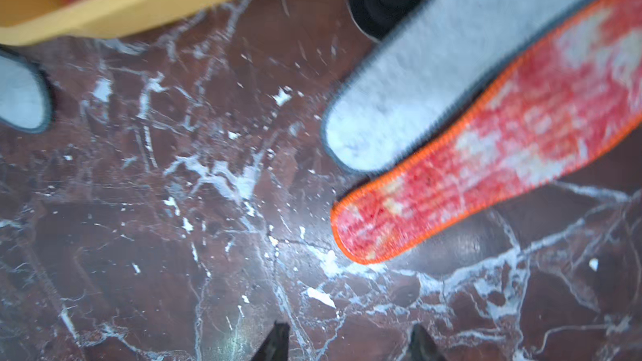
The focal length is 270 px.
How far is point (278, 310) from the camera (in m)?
0.250
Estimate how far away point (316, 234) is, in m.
0.222
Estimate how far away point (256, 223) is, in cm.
23.1
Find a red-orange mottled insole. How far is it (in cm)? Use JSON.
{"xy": [579, 90], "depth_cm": 15.6}
